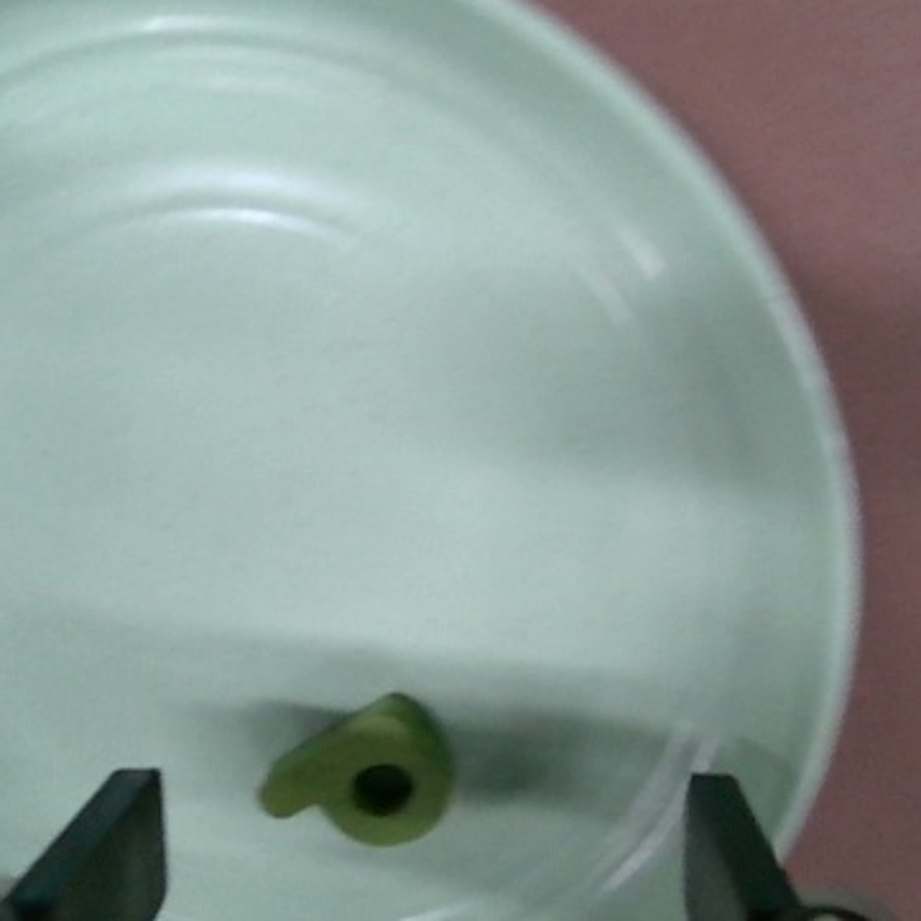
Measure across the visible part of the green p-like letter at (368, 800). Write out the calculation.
Physical span ~ 2.4 cm
Endpoints: (328, 727), (393, 843)
Span in pixels = sqrt((393 - 328)**2 + (843 - 727)**2) = 133 px
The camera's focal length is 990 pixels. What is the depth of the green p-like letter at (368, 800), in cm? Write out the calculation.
Depth = focal length * physical span / span in pixels = 990 * 2.4 / 133 = 17.9 cm
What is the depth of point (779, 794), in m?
0.150
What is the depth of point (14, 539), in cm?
17.6
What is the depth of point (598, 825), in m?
0.174
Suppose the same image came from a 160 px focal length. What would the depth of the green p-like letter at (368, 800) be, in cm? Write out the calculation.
Depth = focal length * physical span / span in pixels = 160 * 2.4 / 133 = 2.9 cm
